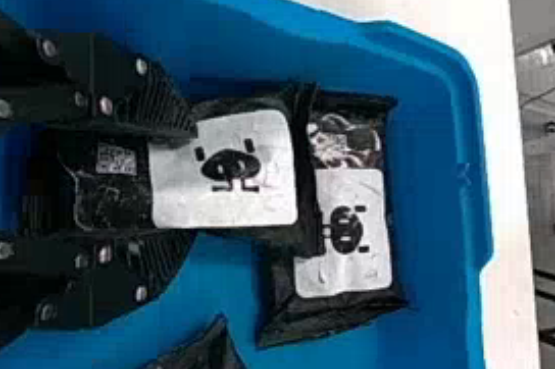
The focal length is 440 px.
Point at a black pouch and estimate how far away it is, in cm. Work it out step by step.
Location: (333, 290)
Edges: (331, 92), (331, 333)
Apparent span = 333 − 92 = 241 px
Actual span ≈ 13.1 cm
Depth = focal length × actual span ÷ apparent span = 440 × 13.1 ÷ 241 = 23.9 cm
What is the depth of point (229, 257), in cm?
22.7
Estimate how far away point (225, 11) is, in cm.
17.3
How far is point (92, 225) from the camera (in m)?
0.166
